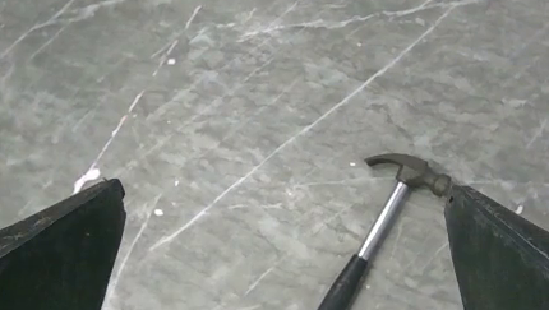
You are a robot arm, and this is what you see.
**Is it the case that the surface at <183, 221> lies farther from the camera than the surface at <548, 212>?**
yes

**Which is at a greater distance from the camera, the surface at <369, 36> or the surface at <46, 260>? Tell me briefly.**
Looks like the surface at <369, 36>.

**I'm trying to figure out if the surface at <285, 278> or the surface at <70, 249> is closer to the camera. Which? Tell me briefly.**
The surface at <70, 249>.

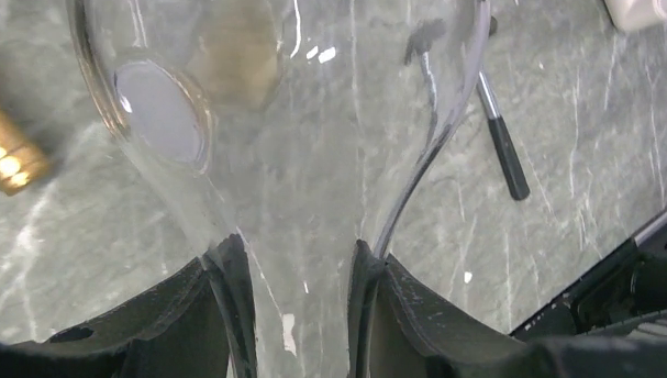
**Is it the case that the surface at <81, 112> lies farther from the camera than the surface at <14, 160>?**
yes

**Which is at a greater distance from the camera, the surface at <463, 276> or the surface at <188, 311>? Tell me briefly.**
Looks like the surface at <463, 276>.

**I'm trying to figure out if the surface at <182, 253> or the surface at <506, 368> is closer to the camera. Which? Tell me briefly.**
The surface at <506, 368>.

